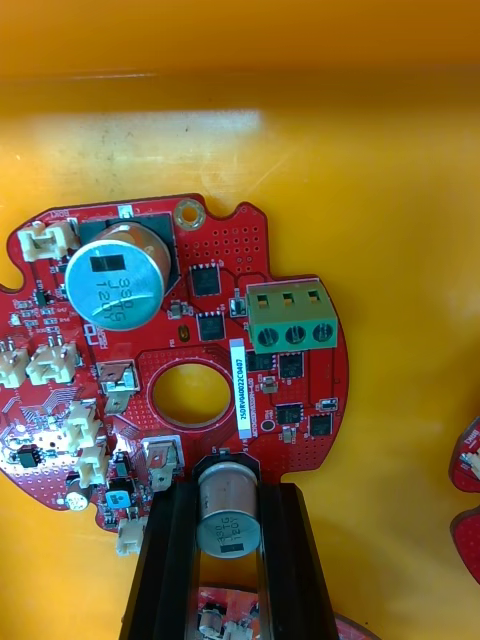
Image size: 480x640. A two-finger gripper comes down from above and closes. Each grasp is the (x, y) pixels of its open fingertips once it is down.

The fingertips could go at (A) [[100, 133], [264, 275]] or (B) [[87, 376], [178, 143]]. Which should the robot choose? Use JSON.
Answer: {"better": "B", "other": "slips"}

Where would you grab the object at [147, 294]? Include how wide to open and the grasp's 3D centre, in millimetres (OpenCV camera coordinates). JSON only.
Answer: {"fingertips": [[47, 202], [202, 335]], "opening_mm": 40, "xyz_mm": [-20, -8, 79]}

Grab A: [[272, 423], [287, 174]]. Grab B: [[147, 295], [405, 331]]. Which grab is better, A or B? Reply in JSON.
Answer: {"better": "A", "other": "blocked"}

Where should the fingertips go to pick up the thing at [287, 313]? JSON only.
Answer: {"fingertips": [[281, 241], [297, 379]]}

